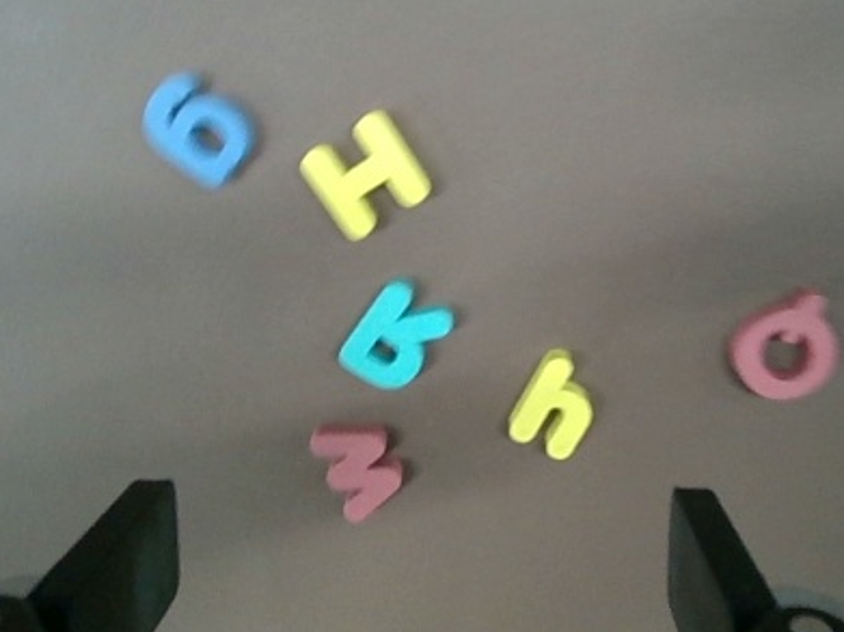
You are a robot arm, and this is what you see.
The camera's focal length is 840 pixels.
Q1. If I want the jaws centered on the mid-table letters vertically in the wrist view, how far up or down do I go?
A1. According to the wrist camera, the mid-table letters sits relative to the claw's center line at 12 millimeters up.

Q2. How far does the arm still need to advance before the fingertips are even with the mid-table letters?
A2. The along-axis distance from the fingertips to the mid-table letters works out to 112 millimeters.

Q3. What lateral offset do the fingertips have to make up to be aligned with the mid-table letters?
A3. The left-right offset of the mid-table letters with respect to the end effector is 21 millimeters left.

